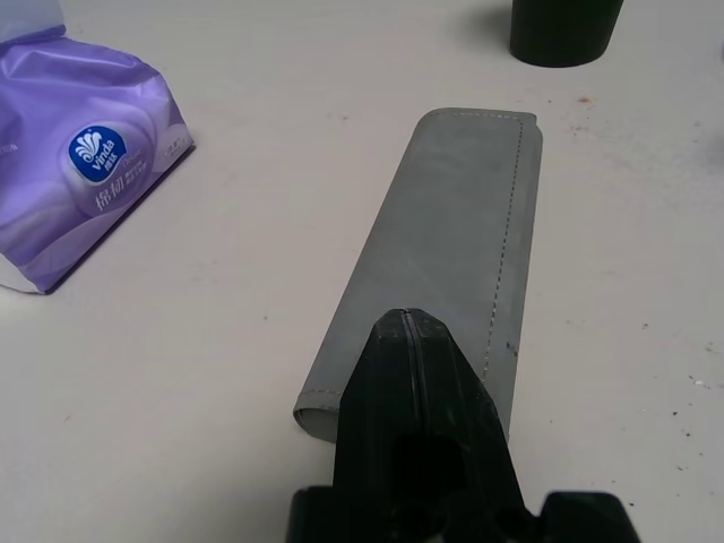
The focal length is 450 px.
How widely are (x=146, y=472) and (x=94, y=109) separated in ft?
0.530

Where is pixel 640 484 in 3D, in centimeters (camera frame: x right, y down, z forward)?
(7.6, 5.8, 12.0)

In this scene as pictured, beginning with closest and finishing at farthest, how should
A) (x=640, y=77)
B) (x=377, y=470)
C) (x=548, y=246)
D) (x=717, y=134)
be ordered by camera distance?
(x=377, y=470)
(x=548, y=246)
(x=717, y=134)
(x=640, y=77)

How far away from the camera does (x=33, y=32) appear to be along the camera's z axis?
0.204 m

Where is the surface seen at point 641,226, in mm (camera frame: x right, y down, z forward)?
(114, -18, 181)

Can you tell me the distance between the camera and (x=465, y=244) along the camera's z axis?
15.1 centimetres

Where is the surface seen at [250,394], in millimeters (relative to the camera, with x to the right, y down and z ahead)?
(-39, 42, 152)

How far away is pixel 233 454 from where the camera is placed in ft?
0.456

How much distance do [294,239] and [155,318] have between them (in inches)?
2.62

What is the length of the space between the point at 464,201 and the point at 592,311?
6.0 cm

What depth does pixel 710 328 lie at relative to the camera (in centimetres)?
14.7

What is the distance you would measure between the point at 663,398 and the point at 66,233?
23.4 centimetres

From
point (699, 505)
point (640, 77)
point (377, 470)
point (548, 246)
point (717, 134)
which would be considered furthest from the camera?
point (640, 77)

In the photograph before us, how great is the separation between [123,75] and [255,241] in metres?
0.107

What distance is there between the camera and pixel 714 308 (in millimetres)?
152

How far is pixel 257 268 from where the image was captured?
7.53 inches

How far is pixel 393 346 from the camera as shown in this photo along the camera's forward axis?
0.303 ft

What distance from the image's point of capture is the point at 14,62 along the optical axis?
7.72 inches

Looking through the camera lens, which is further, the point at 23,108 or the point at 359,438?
the point at 23,108

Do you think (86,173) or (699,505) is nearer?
(699,505)

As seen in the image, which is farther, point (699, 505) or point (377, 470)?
point (699, 505)

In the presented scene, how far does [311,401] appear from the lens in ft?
0.373

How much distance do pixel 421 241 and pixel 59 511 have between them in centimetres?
14.2
